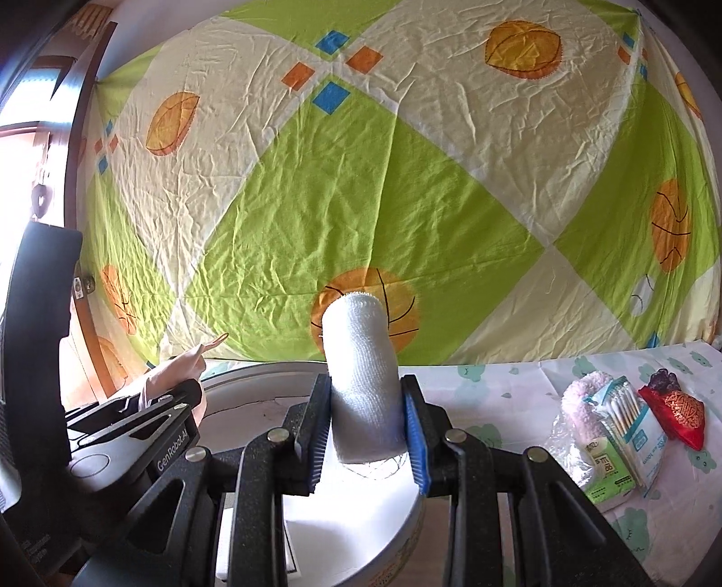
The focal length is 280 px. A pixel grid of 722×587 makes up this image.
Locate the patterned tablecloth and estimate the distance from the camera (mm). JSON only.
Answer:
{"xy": [510, 384], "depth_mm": 316}

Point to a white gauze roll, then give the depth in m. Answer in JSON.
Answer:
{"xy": [361, 370], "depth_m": 0.111}

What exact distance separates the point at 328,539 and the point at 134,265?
1.847 ft

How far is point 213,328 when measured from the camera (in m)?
0.416

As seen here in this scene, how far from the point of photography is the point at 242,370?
302mm

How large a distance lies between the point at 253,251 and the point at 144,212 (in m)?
0.271

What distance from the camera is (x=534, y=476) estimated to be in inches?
2.12

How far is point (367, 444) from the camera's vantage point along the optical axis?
0.098m

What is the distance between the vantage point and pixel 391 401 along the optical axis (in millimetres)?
105

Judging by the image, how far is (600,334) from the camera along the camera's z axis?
32.1 centimetres

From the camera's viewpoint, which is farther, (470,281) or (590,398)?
(470,281)

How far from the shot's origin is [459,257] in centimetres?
31.4

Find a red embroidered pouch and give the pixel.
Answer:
(682,411)

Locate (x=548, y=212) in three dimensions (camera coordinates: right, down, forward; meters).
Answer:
(0.229, -0.122, 0.274)

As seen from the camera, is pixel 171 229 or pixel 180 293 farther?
pixel 180 293

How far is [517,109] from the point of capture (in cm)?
23.4

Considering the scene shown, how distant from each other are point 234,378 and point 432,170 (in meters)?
0.336

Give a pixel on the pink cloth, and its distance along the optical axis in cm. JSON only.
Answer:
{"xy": [176, 370], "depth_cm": 15.3}

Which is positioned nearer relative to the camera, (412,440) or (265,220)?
(412,440)

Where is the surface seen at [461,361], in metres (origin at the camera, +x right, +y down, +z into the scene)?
(0.143, 0.075, 0.388)

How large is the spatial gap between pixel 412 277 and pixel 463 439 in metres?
0.270

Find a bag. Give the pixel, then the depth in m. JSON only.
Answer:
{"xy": [582, 407], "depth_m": 0.182}
